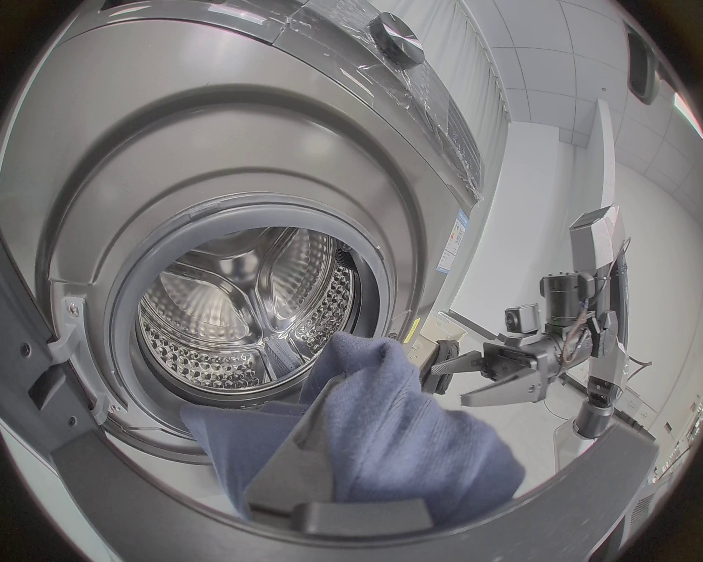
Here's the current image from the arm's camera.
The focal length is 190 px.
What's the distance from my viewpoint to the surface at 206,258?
Roughly 338 millimeters.

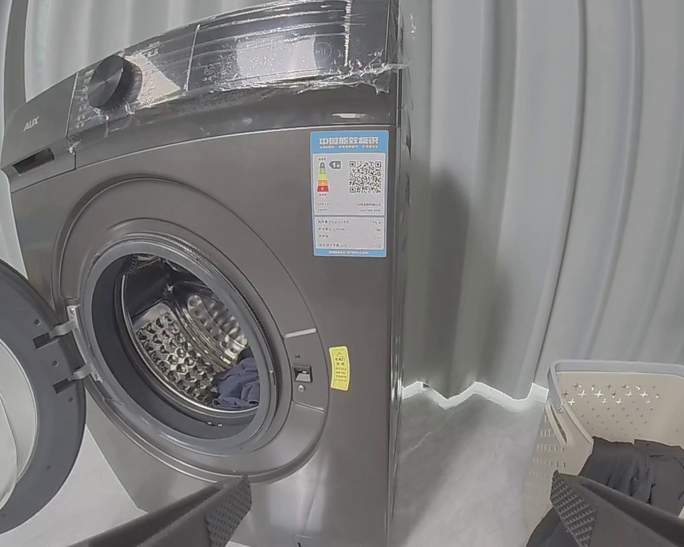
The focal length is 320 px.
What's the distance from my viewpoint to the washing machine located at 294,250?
Roughly 309 millimeters.

